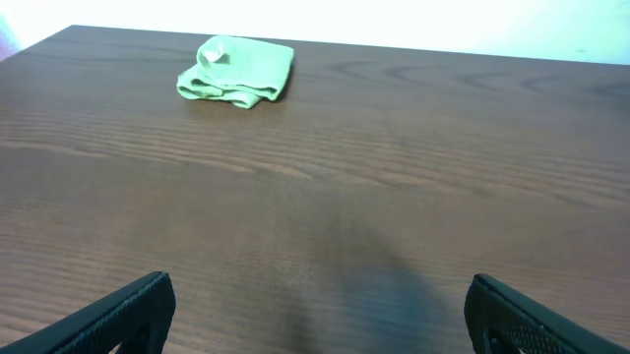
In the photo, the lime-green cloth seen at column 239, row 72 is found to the left of the gripper.
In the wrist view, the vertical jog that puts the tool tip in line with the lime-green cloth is 1.1 centimetres up.
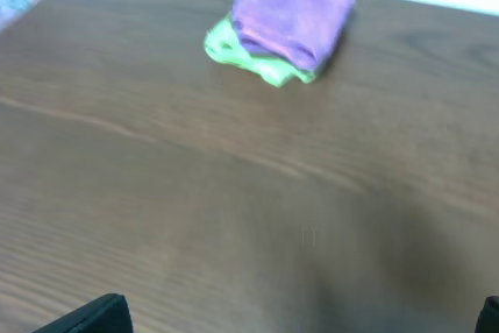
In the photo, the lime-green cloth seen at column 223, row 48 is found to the left of the gripper.
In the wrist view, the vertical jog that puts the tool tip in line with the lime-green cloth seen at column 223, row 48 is 1.8 centimetres up.
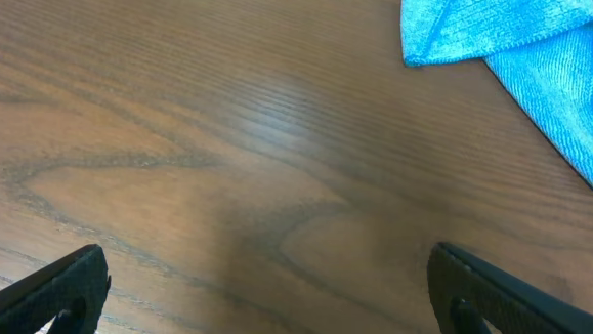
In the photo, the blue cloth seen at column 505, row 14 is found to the right of the gripper.
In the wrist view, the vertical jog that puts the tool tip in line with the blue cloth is 6.0 centimetres up.
